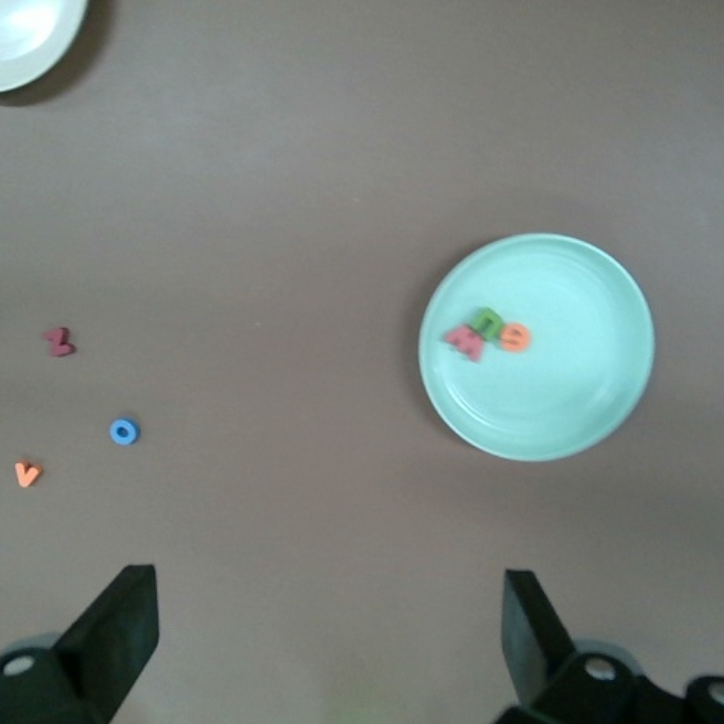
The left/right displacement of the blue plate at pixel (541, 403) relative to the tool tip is 6.6 inches to the right.
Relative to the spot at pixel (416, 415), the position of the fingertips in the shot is lower.
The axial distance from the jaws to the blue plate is 14.8 inches.
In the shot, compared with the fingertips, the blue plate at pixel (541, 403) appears higher.
